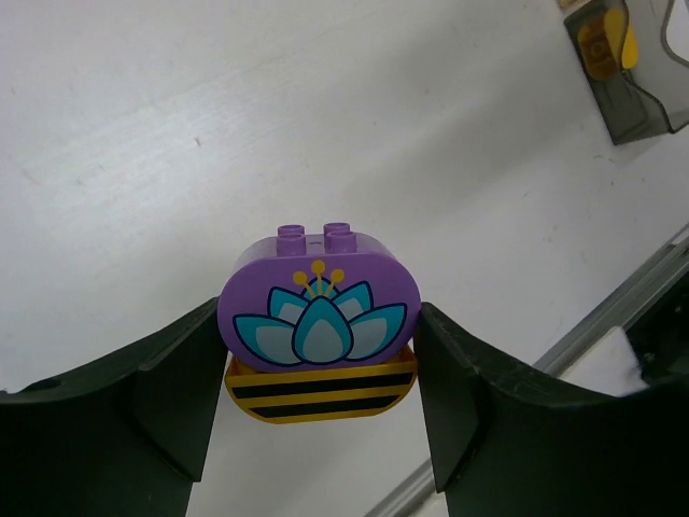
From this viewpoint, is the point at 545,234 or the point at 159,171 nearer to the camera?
the point at 159,171

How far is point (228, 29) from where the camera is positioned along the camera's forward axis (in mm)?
341

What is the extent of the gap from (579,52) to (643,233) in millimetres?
223

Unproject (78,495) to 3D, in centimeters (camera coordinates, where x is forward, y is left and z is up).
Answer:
(6.6, 4.1, -3.7)

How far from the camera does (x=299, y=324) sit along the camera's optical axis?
129mm

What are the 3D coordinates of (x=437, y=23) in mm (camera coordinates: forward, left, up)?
(406, -98, 232)

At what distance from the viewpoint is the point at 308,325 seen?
0.130 metres

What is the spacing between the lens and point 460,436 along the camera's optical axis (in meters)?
0.092

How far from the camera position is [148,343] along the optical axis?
0.335 feet

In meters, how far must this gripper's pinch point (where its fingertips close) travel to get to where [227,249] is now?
0.211

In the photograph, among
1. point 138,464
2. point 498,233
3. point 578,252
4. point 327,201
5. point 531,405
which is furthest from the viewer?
point 578,252

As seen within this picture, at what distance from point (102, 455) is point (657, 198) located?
624mm

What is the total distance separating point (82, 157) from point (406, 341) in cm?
28.9

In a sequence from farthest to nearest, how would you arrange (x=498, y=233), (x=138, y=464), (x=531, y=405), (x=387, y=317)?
(x=498, y=233)
(x=387, y=317)
(x=138, y=464)
(x=531, y=405)

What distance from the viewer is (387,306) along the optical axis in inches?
5.16

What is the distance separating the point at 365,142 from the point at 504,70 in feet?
0.591

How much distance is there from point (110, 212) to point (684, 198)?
642 mm

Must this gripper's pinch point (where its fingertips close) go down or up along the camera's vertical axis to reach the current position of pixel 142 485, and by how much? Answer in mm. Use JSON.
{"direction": "down", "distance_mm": 27}

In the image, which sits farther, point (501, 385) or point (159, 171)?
point (159, 171)

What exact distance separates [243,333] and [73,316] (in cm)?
24.0

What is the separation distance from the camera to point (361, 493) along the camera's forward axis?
0.380 m

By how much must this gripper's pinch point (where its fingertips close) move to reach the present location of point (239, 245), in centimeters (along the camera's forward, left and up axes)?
(19.5, 7.3, 3.1)

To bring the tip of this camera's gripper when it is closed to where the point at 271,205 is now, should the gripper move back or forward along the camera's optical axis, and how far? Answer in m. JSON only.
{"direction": "forward", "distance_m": 0.204}

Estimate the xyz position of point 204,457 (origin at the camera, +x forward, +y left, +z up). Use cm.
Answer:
(11.9, 3.7, -5.5)

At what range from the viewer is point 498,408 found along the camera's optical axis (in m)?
0.070

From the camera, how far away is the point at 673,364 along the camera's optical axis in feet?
1.637
